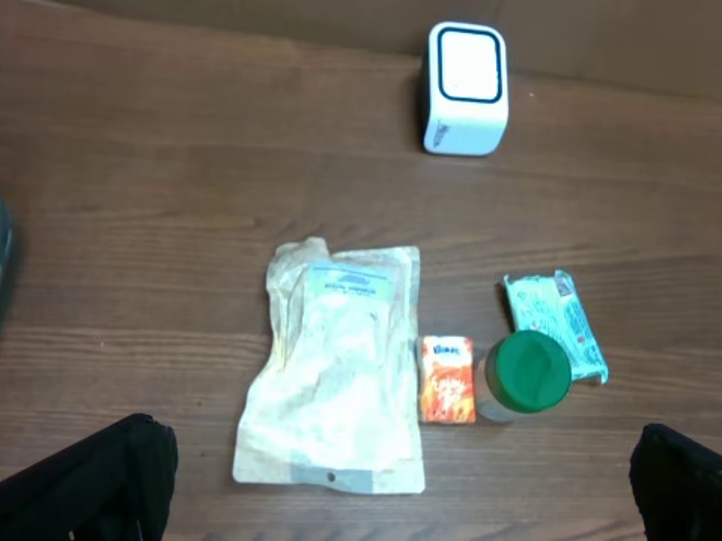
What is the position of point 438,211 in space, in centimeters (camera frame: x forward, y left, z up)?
(53.4, -8.6, 6.5)

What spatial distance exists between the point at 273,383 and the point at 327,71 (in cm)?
38.2

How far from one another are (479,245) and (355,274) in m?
0.156

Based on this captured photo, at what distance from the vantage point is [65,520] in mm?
73

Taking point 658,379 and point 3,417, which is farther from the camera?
point 658,379

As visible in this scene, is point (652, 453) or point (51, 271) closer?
point (652, 453)

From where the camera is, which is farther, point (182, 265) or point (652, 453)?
point (182, 265)

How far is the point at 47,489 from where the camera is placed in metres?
0.069

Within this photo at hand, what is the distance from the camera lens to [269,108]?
55.9 cm

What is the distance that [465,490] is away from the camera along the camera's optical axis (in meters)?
0.424

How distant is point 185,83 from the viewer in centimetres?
56.0

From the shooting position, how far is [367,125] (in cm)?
56.9

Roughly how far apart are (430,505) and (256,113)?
44.0 cm

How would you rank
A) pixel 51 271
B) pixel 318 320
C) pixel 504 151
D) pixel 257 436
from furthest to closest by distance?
pixel 504 151 > pixel 51 271 > pixel 318 320 > pixel 257 436

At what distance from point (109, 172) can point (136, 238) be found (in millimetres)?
80

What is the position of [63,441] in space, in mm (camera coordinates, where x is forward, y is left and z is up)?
(404, 235, -136)

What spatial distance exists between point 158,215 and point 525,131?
43.3 centimetres

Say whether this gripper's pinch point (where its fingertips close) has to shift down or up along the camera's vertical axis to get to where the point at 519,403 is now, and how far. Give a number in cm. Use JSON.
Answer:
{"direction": "down", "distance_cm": 7.1}

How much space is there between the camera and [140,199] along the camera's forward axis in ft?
1.629

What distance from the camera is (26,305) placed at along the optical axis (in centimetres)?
44.3

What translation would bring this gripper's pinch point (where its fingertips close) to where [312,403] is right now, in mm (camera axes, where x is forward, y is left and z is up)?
(316, 46, -77)

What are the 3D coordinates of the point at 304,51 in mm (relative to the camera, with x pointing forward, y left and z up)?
(600, 68, 266)

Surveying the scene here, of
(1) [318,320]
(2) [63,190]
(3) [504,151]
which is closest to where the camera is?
(1) [318,320]

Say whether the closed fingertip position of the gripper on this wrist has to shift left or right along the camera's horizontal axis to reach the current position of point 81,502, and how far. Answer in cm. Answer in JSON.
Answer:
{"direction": "left", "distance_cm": 4.9}

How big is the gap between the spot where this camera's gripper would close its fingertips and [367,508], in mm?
355

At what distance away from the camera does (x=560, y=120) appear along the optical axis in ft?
2.007

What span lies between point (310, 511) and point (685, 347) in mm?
424
